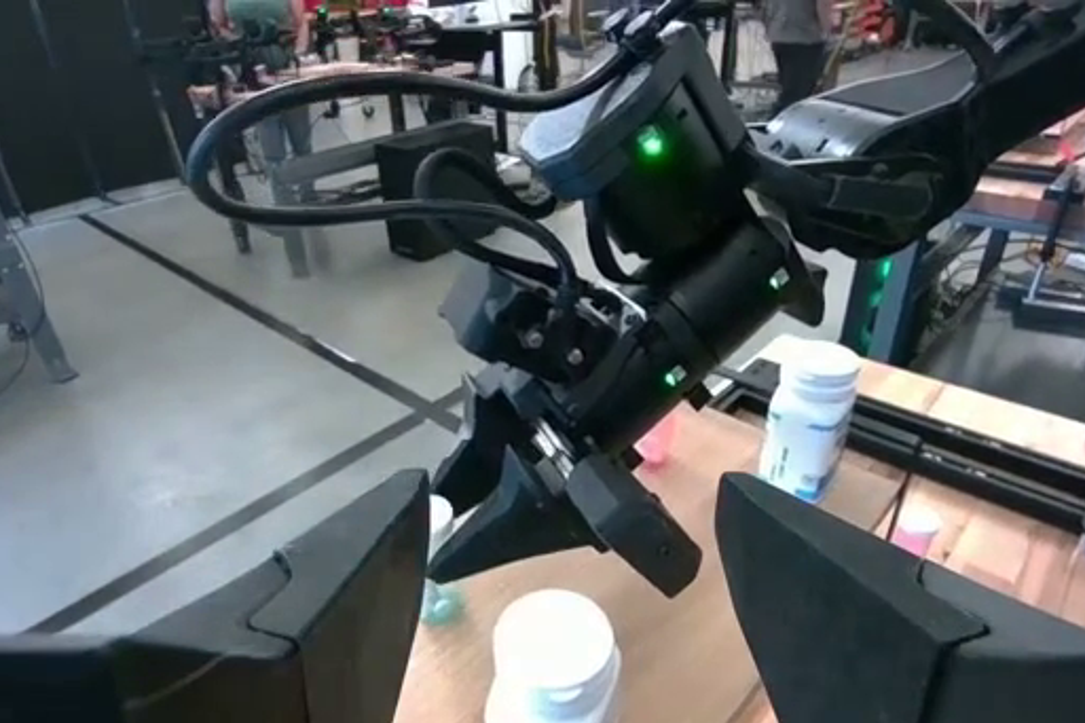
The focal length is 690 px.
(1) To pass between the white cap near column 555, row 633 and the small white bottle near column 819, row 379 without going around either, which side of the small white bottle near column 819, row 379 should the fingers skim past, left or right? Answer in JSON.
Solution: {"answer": "left"}
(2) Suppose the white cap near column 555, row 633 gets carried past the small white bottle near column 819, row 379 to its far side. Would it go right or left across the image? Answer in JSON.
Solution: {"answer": "right"}
